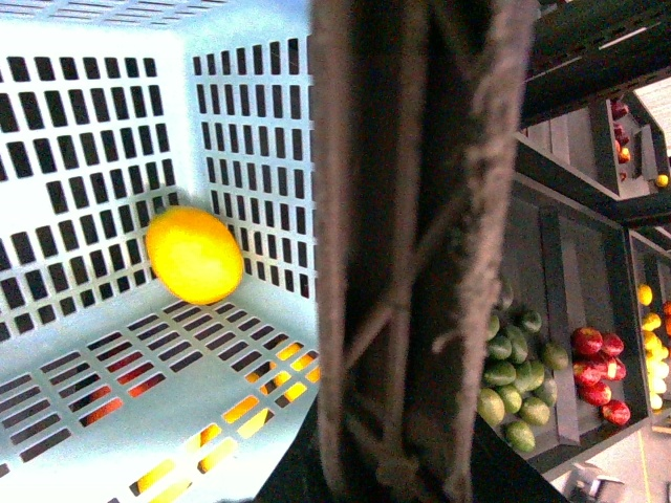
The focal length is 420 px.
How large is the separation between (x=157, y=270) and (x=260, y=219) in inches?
3.17

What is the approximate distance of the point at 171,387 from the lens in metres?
0.248

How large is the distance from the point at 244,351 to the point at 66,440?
0.350ft

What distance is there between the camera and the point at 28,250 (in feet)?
0.836

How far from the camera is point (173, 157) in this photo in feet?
0.995

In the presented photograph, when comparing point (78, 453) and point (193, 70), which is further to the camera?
point (193, 70)

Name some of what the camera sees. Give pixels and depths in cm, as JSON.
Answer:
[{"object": "lemon", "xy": [194, 254], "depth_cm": 28.4}]

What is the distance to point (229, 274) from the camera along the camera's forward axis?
299mm

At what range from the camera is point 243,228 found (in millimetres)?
310

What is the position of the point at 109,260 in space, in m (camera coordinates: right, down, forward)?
(-0.156, 0.002, 0.288)

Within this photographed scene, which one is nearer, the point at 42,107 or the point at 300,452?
the point at 300,452

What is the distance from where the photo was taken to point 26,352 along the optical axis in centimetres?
26.0

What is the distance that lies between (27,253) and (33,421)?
0.101 m

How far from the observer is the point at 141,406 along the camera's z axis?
234 millimetres

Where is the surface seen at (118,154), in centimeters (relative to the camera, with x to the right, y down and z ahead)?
(-14.3, -6.8, 27.6)

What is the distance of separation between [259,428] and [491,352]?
772 mm

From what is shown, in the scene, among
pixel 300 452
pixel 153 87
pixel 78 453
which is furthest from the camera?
pixel 153 87

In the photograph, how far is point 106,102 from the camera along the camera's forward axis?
0.270 m
